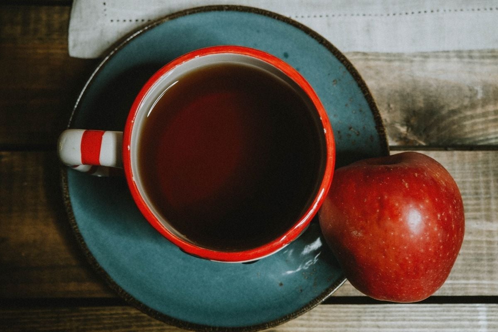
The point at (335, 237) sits 9 in from the camera.
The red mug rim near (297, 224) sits 8 in from the camera.
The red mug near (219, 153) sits 9 in from the camera.
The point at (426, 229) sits 9 in from the camera.
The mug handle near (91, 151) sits 8 in from the camera.
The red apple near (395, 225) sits 9 in from the camera.
